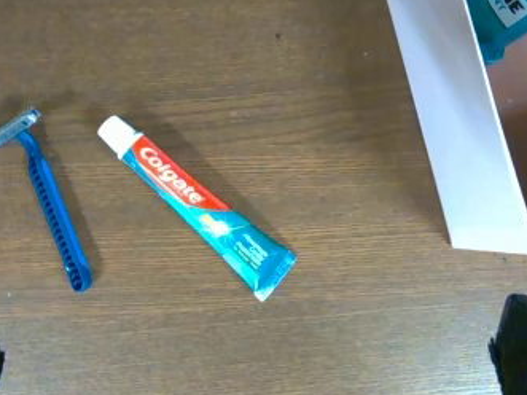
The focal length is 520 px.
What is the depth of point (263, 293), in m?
0.313
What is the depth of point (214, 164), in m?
0.334
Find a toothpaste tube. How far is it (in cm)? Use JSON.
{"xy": [255, 255], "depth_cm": 31.5}
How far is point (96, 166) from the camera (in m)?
0.329
